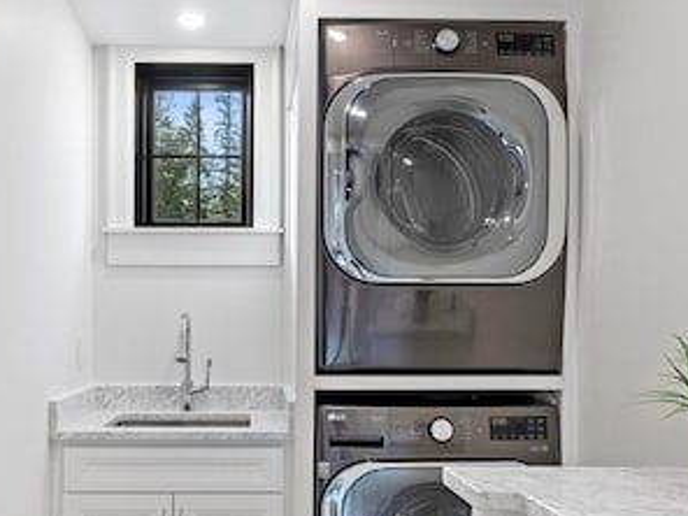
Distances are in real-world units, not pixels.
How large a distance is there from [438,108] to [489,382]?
2.80 ft

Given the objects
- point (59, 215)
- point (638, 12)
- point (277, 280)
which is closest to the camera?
point (638, 12)

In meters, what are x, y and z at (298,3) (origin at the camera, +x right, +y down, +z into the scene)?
(-0.15, -0.77, 2.50)

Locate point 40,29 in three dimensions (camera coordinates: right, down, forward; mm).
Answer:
(-968, -722, 2502)

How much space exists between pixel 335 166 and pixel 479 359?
735 millimetres

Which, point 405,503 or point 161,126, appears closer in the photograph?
point 405,503

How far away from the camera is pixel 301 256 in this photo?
2.38 m

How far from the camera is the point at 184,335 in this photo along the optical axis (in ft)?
10.9

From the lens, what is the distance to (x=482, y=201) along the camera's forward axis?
8.20ft

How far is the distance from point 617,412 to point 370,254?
0.82 m

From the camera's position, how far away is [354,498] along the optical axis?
2327 millimetres

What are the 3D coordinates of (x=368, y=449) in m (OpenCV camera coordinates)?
(0.07, 0.58, 2.35)

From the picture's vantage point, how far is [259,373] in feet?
11.1

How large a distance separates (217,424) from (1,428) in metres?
1.23

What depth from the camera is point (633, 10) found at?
2211mm

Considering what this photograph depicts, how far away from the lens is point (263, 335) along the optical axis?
3.39 m

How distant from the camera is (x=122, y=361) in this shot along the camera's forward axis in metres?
3.31

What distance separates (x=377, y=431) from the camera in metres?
2.35

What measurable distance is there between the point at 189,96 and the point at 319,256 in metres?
1.47

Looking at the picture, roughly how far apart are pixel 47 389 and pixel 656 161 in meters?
1.97

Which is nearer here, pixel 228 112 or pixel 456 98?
pixel 456 98

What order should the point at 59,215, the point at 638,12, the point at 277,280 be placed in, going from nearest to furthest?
1. the point at 638,12
2. the point at 59,215
3. the point at 277,280

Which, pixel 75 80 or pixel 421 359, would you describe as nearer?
pixel 421 359
